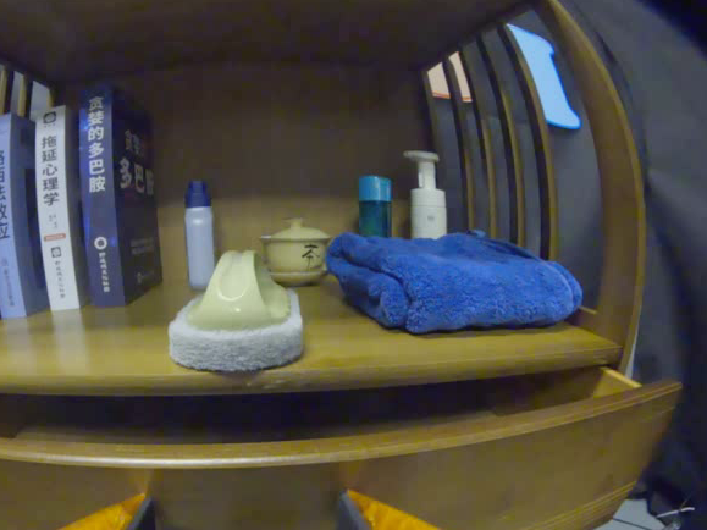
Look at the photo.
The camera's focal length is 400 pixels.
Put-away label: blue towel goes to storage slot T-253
dist point 354,282 to the partly opened drawer at 254,482?

22.0 cm

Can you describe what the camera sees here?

A wooden shelf holds books with Chinese titles, a few bottles, a lidded pot, a pale yellow-handled scrubber and a blue towel. Below the shelf is a wooden drawer that is partly open. Two orange-tipped gripper fingers show at the bottom edge, and dark fabric hangs on the right.

Is point 325,60 out past 35 cm from the camera?

yes

Compare the depth of the partly opened drawer at 254,482 and point 349,375; which is closer to the camera?

the partly opened drawer at 254,482

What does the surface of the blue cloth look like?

It looks fluffy and plush, like a soft towel.

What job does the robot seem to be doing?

Probably opening or closing the drawer.

When you look at this picture and think about how far things are from the camera, which would you say is nearer, point 388,471 or point 131,266?

point 388,471

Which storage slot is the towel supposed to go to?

The towel should go to storage slot T-253.

